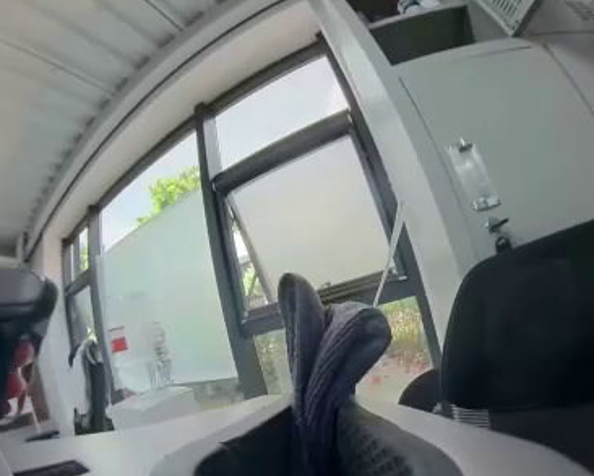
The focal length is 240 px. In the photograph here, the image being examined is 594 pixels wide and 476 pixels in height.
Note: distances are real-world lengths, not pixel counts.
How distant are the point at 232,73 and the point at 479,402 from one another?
195.2 cm

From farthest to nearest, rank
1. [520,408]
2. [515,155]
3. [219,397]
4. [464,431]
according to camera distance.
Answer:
[219,397] → [515,155] → [520,408] → [464,431]

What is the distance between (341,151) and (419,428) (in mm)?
1332

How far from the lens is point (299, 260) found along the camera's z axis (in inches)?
51.15

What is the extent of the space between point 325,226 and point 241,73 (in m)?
1.212

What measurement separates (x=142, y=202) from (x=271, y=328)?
156.2 centimetres

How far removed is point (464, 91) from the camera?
317 mm

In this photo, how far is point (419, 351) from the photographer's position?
94.3 centimetres

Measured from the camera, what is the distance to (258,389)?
1153mm

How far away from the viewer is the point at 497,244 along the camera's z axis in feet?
0.848

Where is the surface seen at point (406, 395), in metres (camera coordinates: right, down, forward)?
(0.152, 0.217, 0.281)

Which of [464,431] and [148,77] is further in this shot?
[148,77]

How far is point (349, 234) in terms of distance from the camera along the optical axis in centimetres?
121.2

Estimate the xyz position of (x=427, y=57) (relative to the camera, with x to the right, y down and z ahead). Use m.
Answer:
(0.216, -0.317, 0.351)

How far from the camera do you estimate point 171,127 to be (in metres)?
1.784

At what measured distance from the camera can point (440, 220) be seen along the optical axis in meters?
0.306

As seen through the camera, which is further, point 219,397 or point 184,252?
point 184,252

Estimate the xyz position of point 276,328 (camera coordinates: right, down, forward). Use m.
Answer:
(-0.106, 0.454, 1.178)

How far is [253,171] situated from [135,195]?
1.276m

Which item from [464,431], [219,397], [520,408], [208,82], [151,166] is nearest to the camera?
[464,431]

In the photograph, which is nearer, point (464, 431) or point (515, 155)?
point (464, 431)

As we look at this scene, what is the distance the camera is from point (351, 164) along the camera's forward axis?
4.092ft

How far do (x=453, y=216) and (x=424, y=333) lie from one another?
2.810ft
